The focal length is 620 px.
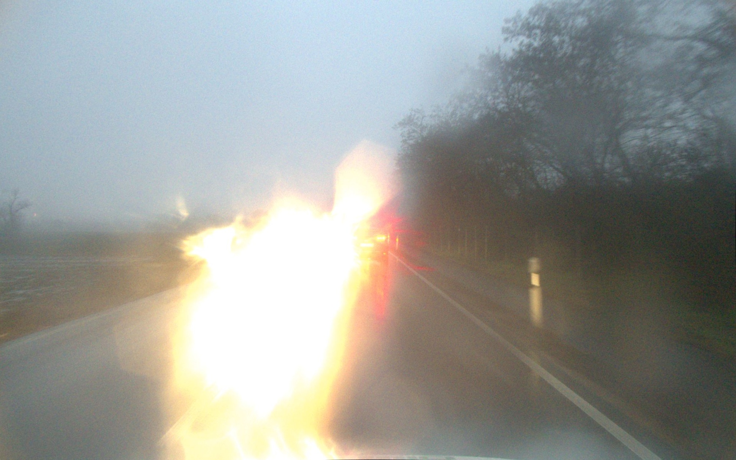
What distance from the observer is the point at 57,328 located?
10934 mm

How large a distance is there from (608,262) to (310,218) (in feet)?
69.5

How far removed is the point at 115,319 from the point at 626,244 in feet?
54.6

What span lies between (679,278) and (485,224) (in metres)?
27.2

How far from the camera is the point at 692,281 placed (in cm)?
1570

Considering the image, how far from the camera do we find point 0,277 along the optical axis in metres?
9.66

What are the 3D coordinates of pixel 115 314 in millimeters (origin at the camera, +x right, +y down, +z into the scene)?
(-5060, 1658, 12137)

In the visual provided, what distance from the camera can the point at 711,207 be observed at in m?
13.5

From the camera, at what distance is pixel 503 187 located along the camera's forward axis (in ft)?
109

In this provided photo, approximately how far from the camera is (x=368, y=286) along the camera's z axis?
78.4 ft

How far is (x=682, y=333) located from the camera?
10674 mm

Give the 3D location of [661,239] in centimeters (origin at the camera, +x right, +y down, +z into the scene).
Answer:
(840, 36, 1811)

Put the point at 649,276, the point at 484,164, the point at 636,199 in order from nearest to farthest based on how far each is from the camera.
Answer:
the point at 649,276 < the point at 636,199 < the point at 484,164

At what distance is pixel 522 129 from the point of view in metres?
26.7

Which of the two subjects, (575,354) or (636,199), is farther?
(636,199)

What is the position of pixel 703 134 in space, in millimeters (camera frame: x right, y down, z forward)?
(8195, -2174, 15394)

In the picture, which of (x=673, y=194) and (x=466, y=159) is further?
(x=466, y=159)

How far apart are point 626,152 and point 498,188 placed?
1218 cm

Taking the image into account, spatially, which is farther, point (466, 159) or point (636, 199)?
point (466, 159)

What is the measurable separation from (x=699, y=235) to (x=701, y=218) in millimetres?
915

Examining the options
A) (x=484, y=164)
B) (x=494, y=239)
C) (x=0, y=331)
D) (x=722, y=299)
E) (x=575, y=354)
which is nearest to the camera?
(x=575, y=354)

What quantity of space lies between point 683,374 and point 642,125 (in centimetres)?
1212

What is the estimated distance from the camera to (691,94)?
58.2ft
